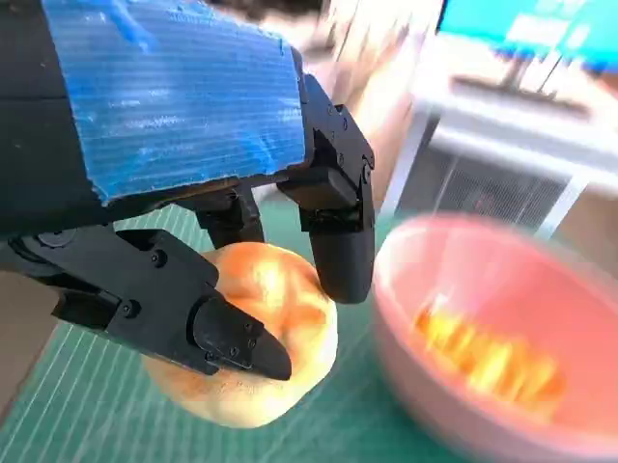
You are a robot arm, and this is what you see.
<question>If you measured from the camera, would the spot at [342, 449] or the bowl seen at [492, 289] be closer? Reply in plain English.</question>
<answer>The spot at [342, 449] is nearer the lens.</answer>
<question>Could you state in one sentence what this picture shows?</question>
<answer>The picture shows a black robotic hand holding a rounded, light orange-brown object beside a pink bowl on a green surface.</answer>
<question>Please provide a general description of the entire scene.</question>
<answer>A black robotic hand with blue tape on it is gripping a rounded, light orange-brown object above a green surface marked with pale lines. To the right is a pink bowl containing a blurred yellow-orange item. A screen is visible in the blurred background.</answer>
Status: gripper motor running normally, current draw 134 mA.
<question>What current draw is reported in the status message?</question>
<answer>134 mA</answer>
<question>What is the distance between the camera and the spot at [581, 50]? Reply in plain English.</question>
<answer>The spot at [581, 50] sits about 99.3 cm away.</answer>
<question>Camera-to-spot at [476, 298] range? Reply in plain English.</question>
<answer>Looks like 33.9 cm.</answer>
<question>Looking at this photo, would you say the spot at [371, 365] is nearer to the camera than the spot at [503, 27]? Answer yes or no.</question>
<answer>yes</answer>
